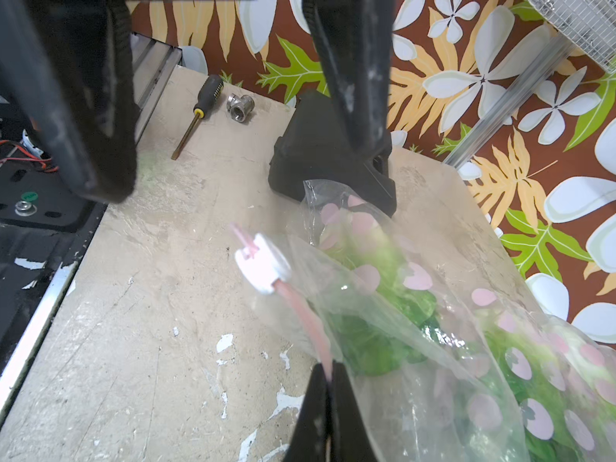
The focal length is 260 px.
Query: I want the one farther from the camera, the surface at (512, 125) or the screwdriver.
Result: the surface at (512, 125)
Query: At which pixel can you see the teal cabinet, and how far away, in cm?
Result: not in frame
